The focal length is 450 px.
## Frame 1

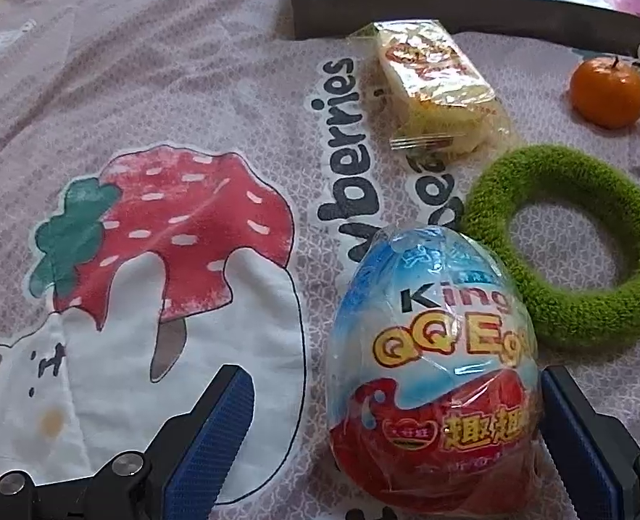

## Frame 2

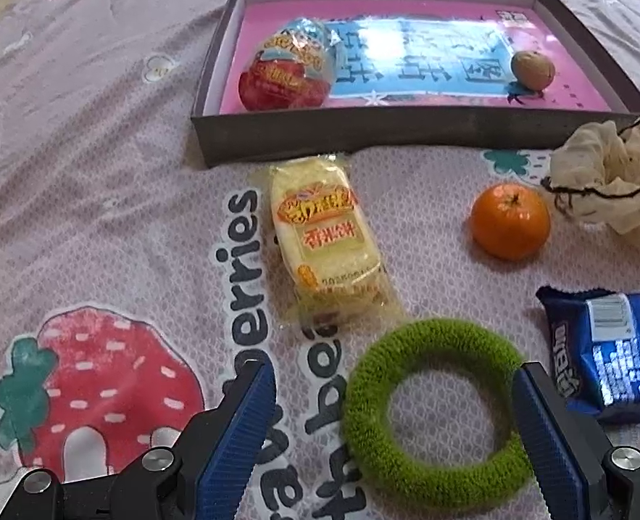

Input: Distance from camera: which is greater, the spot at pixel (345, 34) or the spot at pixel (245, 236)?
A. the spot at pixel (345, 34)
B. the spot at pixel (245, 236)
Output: A. the spot at pixel (345, 34)
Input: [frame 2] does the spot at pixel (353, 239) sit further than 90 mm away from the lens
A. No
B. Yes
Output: B. Yes
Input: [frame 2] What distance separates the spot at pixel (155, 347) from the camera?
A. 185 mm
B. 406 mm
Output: A. 185 mm
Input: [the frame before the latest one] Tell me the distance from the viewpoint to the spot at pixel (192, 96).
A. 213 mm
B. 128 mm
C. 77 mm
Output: A. 213 mm
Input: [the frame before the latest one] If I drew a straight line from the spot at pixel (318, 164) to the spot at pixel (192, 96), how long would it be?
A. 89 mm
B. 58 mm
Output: A. 89 mm
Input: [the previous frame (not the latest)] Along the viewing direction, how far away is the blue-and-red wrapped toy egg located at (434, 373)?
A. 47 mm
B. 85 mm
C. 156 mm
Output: B. 85 mm
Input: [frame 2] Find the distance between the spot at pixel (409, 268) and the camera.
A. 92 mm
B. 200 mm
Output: B. 200 mm
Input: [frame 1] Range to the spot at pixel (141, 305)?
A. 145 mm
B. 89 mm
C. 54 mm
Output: A. 145 mm
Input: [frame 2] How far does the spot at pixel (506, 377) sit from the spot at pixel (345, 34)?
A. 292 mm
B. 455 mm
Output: A. 292 mm
